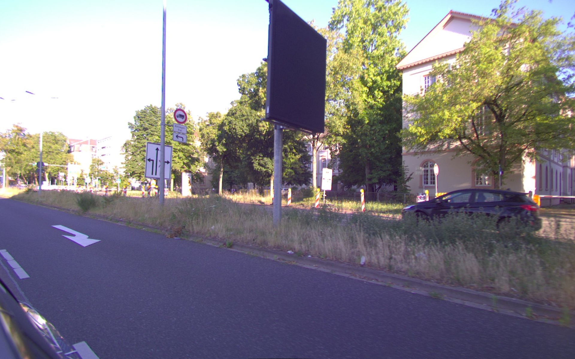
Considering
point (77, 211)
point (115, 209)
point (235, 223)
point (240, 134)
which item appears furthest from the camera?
point (240, 134)

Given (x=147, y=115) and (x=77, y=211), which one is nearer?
(x=77, y=211)

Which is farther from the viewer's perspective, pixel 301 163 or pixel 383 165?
pixel 301 163

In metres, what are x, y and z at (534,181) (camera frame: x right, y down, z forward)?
(20.53, 0.23, 24.37)

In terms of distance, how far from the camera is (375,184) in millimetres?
34091

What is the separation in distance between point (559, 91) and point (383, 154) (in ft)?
63.6

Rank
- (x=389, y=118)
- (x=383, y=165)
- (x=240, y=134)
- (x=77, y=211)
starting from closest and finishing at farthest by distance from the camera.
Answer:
(x=77, y=211) < (x=240, y=134) < (x=383, y=165) < (x=389, y=118)

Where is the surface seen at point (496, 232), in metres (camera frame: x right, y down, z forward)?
(4.03, 0.99, 5.66)

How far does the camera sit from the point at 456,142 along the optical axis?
79.3 feet

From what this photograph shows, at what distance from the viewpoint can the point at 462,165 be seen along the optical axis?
23.9 metres

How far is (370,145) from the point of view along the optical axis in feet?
101

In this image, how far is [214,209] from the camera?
8788 mm

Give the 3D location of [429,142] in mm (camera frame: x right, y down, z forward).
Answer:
(10216, -2419, 20894)

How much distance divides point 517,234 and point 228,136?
27.9m

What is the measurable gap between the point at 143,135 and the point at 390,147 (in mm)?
43929

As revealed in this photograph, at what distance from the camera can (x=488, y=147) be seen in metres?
20.6

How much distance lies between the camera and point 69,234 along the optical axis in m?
8.81

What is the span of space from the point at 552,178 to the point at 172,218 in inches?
1442

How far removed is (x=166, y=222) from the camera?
941cm

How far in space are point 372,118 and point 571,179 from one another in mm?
30794

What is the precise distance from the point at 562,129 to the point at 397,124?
17918 millimetres

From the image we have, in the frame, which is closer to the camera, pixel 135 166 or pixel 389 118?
pixel 389 118

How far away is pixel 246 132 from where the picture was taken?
26.3 m
